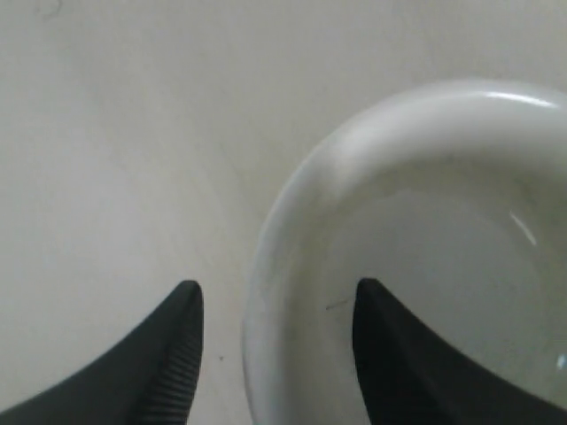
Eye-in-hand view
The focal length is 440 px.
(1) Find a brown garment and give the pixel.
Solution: There isn't a brown garment in this view.
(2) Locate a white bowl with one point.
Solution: (417,229)
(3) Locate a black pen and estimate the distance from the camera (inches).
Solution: I can't tell, because I don't see any black pen.
